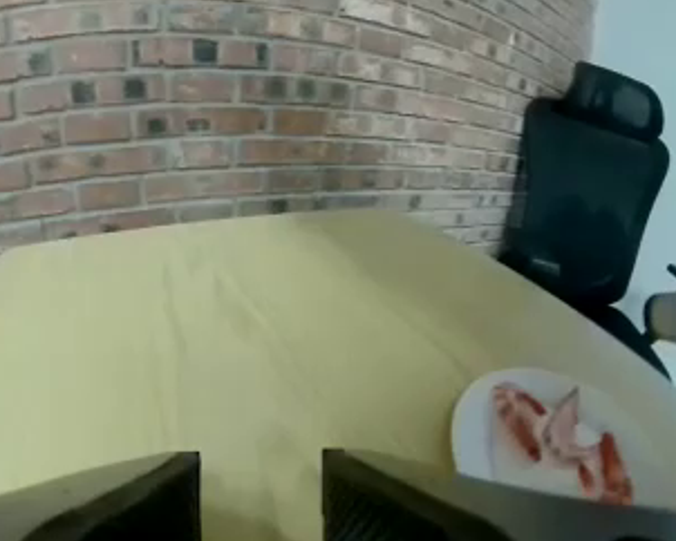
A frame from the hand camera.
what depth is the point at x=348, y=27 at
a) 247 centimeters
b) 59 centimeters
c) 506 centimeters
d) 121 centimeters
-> b)
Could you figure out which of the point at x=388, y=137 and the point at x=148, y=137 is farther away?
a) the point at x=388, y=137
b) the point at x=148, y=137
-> a)
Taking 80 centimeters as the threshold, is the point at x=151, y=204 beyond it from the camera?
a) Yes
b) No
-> b)
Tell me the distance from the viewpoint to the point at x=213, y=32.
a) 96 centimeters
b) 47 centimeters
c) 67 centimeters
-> b)
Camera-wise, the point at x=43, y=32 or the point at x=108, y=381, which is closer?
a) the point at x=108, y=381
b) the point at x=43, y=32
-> a)
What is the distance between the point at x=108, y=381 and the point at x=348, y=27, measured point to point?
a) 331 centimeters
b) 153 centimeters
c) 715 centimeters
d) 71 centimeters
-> d)
